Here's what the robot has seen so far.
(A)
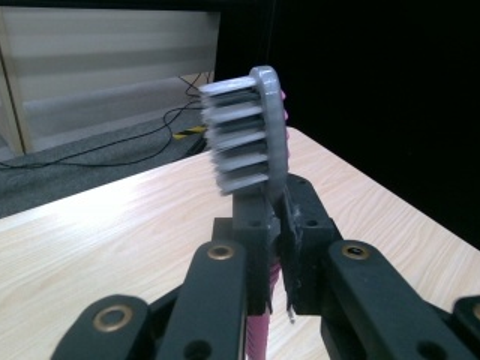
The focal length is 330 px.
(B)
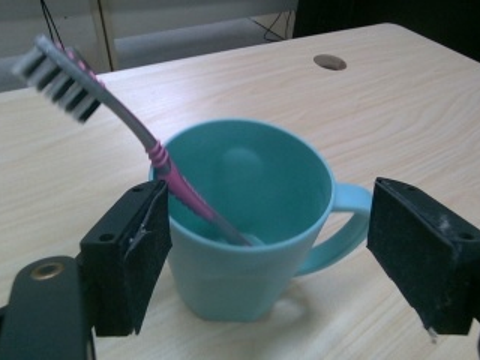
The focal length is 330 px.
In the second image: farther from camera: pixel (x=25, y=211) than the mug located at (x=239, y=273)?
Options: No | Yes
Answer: Yes
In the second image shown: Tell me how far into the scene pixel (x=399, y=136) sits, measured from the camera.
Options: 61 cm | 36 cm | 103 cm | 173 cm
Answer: 36 cm
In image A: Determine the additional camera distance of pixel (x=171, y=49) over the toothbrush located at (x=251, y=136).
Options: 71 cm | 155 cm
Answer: 155 cm
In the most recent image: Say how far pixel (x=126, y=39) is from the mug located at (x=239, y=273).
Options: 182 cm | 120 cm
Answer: 182 cm
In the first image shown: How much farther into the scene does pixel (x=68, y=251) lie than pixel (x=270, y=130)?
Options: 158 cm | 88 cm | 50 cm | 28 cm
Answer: 28 cm
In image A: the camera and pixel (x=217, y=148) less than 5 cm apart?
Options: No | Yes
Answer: No
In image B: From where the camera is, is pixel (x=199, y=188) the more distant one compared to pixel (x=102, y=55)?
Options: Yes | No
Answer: No
